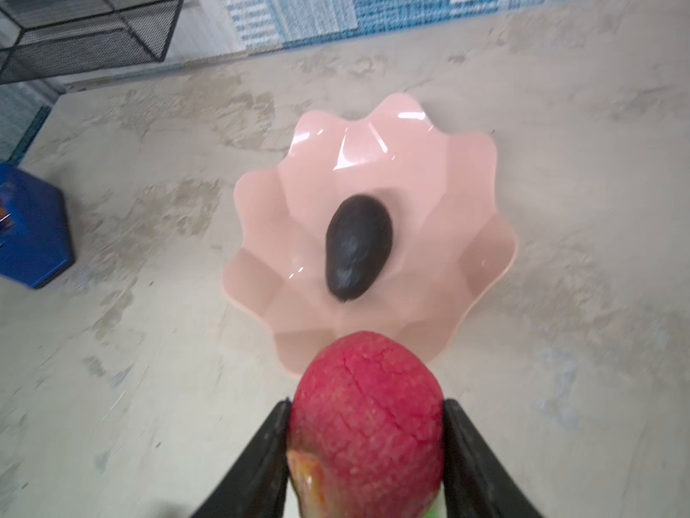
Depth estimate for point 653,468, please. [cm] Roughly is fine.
About 19 centimeters.
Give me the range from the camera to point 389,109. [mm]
About 299 millimeters.
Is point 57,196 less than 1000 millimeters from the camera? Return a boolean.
True
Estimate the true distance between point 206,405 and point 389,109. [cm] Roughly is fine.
About 33 centimeters.
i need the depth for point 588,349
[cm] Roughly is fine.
About 23 centimeters.
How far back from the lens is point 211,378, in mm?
About 307 millimeters.
